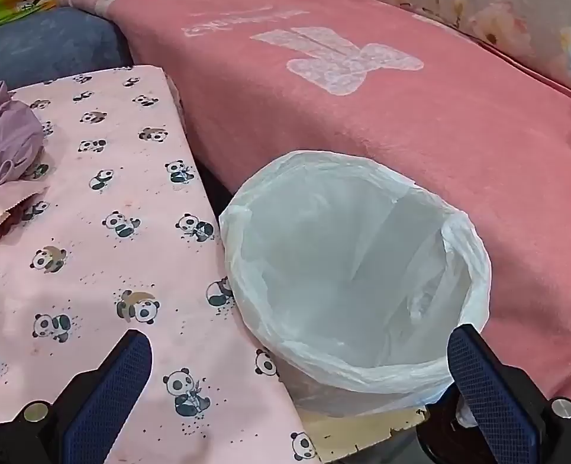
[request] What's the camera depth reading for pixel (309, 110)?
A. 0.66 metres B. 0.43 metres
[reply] B
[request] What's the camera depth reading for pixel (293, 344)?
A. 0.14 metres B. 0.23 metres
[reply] B
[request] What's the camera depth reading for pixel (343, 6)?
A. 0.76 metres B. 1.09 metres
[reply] A
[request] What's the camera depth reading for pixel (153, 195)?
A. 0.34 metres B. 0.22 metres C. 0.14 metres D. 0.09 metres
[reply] A
